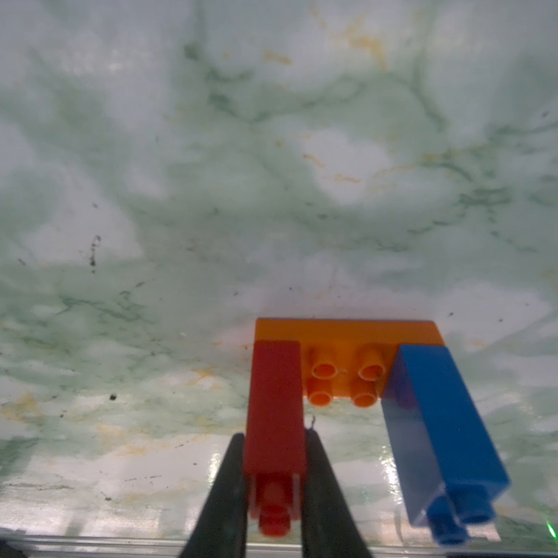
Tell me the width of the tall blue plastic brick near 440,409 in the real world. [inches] about 1.0 in
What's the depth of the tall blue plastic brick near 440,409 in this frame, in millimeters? about 81 mm
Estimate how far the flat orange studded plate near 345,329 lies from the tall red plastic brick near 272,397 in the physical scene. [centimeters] about 3.3 cm
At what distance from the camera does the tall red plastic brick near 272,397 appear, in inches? about 3.4 in
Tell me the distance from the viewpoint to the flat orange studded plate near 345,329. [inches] about 4.1 in
